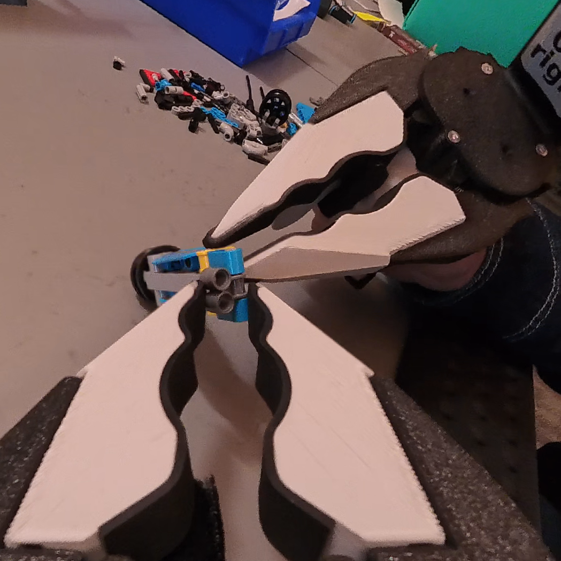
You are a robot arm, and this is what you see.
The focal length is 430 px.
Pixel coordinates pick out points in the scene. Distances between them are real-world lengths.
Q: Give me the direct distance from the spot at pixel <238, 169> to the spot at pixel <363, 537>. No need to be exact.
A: It comes to 35 centimetres.
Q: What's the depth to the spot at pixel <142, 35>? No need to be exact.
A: Its depth is about 47 centimetres.
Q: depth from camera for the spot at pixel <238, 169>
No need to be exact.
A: 38 centimetres.
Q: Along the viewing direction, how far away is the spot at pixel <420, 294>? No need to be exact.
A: Maybe 35 centimetres.
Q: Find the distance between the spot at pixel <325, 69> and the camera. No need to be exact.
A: Roughly 72 centimetres from the viewpoint.
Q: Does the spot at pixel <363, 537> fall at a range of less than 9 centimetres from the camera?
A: Yep.
